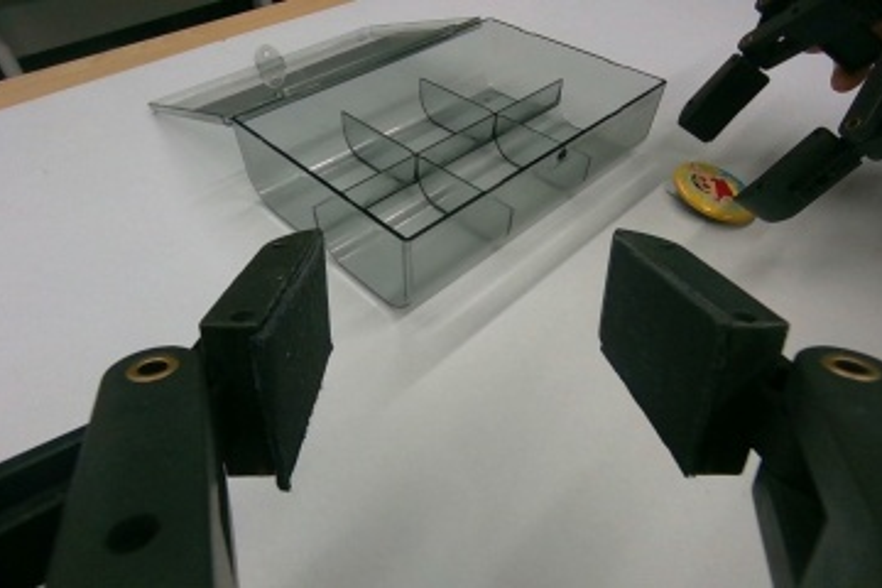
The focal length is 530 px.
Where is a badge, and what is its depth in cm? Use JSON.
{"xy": [716, 192], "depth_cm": 26.7}
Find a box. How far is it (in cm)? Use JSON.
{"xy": [449, 148], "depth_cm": 27.4}
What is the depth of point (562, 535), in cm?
16.1
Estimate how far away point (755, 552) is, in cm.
15.7
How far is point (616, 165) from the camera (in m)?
0.30
